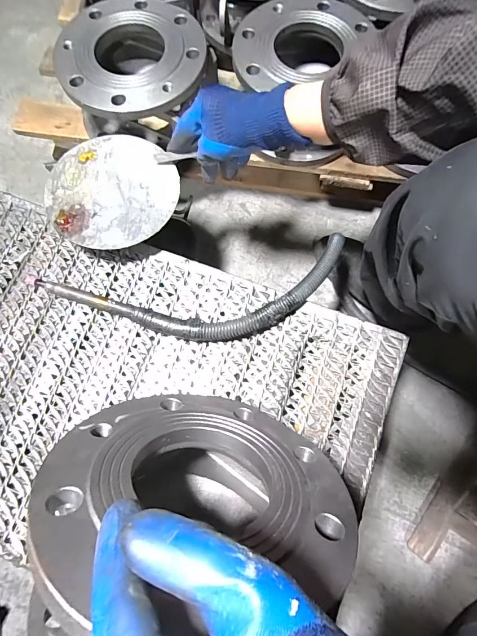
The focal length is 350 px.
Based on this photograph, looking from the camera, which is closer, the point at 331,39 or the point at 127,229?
the point at 127,229

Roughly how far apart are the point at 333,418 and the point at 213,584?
0.30 m

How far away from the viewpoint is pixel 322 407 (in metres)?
0.42

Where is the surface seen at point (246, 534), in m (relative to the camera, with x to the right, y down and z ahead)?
(0.005, 0.129, 0.210)

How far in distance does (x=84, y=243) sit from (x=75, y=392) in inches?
7.07

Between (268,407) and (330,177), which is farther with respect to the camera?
(330,177)

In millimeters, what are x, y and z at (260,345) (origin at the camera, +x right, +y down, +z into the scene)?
(27, 35, 437)

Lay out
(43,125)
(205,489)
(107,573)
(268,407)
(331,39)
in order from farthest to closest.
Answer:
1. (43,125)
2. (331,39)
3. (268,407)
4. (205,489)
5. (107,573)

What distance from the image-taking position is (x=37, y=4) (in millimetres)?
872

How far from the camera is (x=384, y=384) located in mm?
418

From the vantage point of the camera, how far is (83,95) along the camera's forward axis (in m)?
0.48

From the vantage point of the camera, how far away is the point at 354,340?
434mm

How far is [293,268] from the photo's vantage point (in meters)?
0.68

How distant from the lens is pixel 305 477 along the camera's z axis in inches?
10.45

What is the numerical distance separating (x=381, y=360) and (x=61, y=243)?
44.1 centimetres

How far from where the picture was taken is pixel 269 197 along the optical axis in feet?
2.40

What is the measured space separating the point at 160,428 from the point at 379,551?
47.1 cm

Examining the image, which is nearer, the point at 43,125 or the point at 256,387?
the point at 256,387

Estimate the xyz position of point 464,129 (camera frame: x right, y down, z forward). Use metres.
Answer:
(0.173, -0.144, 0.269)

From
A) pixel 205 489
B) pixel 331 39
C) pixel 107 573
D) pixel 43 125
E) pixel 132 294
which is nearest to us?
pixel 107 573

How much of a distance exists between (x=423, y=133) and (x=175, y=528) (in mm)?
335

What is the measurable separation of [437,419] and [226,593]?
584mm

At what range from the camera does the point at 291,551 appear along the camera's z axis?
20.5 centimetres
